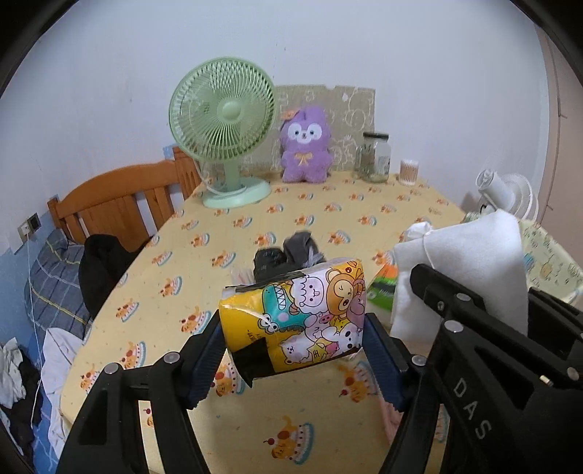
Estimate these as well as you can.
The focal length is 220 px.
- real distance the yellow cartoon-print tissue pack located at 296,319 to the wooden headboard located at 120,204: 0.913 meters.
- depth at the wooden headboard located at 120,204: 0.667 meters.
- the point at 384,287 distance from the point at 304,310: 0.161 meters.
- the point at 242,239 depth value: 0.369 meters.
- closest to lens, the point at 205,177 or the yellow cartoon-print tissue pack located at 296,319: The yellow cartoon-print tissue pack located at 296,319.
